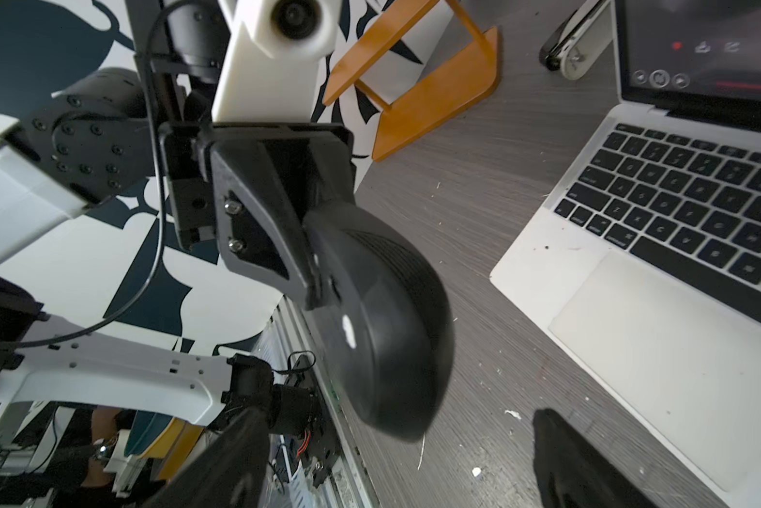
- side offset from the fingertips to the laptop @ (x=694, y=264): right 21.1 cm
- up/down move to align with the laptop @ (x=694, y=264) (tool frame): down 3.5 cm
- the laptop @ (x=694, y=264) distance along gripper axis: 14.4 cm
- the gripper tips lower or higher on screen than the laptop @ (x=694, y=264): lower
